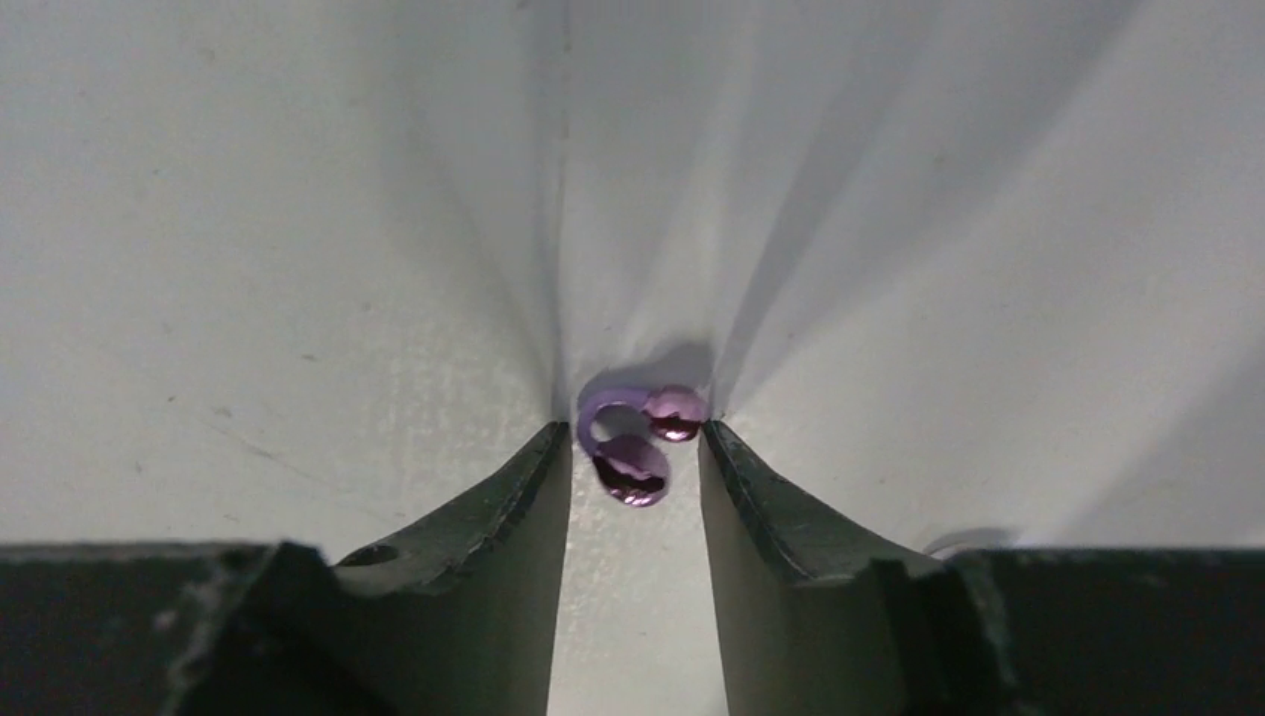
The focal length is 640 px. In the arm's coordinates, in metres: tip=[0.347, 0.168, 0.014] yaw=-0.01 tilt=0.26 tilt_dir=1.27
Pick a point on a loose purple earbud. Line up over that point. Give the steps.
Loose purple earbud: pixel (633, 449)
Where the gripper would land: (635, 434)
Offset right in the picture ≈ -0.001 m
Offset up in the picture ≈ -0.002 m
Picture right, in the arm's axes = (cos(yaw), sin(yaw)) = (cos(-0.01), sin(-0.01)) = (1.000, -0.010)
Picture up, in the arm's axes = (-sin(yaw), cos(yaw)) = (0.010, 1.000)
Move = offset right * picture right + offset up * picture up = -0.001 * (1.000, -0.010) + (-0.002) * (0.010, 1.000) = (-0.001, -0.002) m
Goal = tip + move = (0.347, 0.168) + (-0.001, -0.002) = (0.346, 0.166) m
Distance to move = sqrt((-0.001)^2 + (-0.002)^2) = 0.002 m
Lined up before moving (within 0.02 m)? 0.002 < 0.02, so yes
